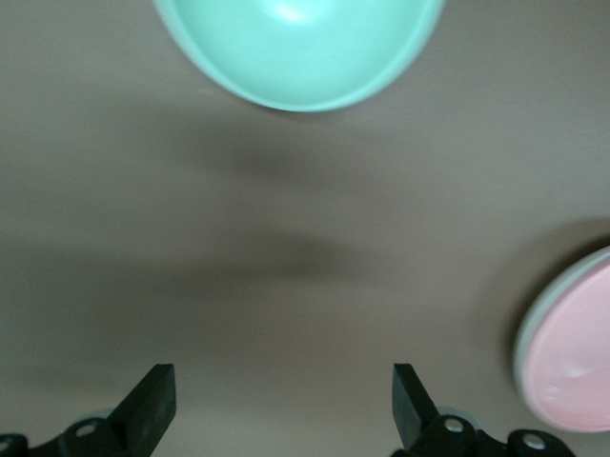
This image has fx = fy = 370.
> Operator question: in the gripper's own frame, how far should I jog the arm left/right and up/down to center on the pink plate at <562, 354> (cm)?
right by 23.3 centimetres and down by 5.8 centimetres
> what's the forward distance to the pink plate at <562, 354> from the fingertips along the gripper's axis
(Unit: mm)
about 152 millimetres
